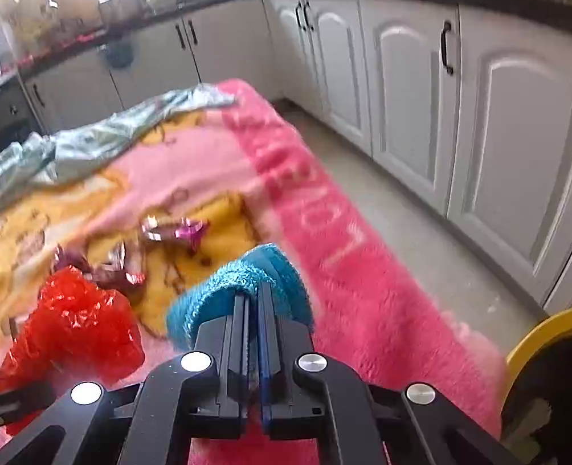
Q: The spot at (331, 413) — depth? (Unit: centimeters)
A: About 6.5 centimeters
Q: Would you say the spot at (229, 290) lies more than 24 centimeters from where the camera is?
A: No
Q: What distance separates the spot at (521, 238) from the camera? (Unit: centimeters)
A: About 69.0 centimeters
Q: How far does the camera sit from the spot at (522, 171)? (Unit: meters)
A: About 0.618 meters
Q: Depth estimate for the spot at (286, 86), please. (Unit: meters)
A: About 1.734 meters
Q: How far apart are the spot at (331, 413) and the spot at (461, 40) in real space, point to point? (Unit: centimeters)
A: About 80.1 centimeters
